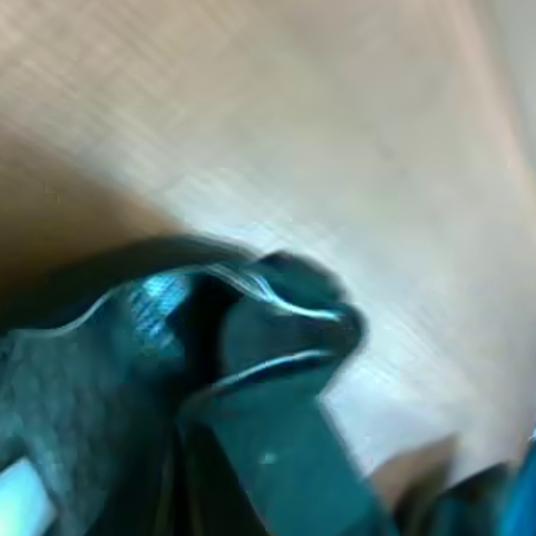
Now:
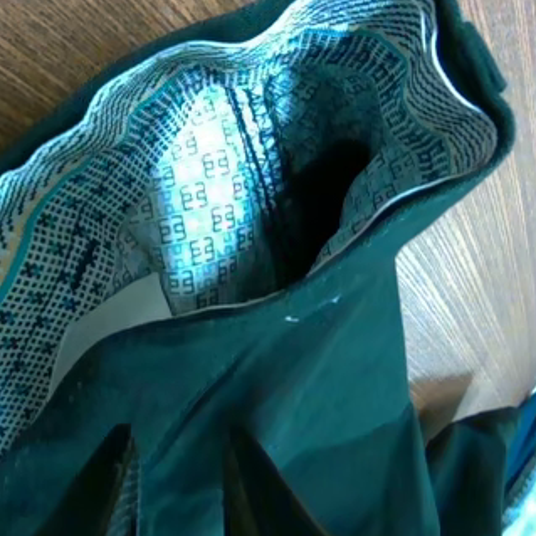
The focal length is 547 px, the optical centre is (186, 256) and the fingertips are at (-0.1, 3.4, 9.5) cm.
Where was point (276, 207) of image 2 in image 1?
[151, 356]
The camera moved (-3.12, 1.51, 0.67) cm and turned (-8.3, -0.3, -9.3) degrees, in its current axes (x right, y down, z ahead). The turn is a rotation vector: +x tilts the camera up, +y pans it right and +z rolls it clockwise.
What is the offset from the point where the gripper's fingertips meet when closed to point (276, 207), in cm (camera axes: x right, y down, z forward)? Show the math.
Match in image 1: (151, 356)
Lens distortion: small
Without the rotation = (151, 356) rotated by (8.3, 0.3, 9.3) degrees = (145, 269)
Parallax in x = 145 − 276 = -131 px
Pixels from centre = 145 − 186 = -41 px
Depth = (focal length × move right − pixels from centre × move ahead) ÷ parallax = (547 × (-3.12) − (-41) × 0.67) ÷ (-131) = (-1706.64 − (-27.47)) ÷ (-131) = -1679.17 ÷ (-131) = 12.8 cm
Right of the camera = (x − centre x) × depth ÷ focal length = (276 − 186) × 12.8 ÷ 547 = 2.1 cm
Down from the camera = (y − centre y) × depth ÷ focal length = (207 − 256) × 12.8 ÷ 547 = -1.1 cm
Offset = (right, down, depth) − fingertips = (2.1, -1.1, 12.8) − (-0.1, 3.4, 9.5) = (2.2, -4.5, 3.3) cm
Would the fingertips close on that exact spot? no
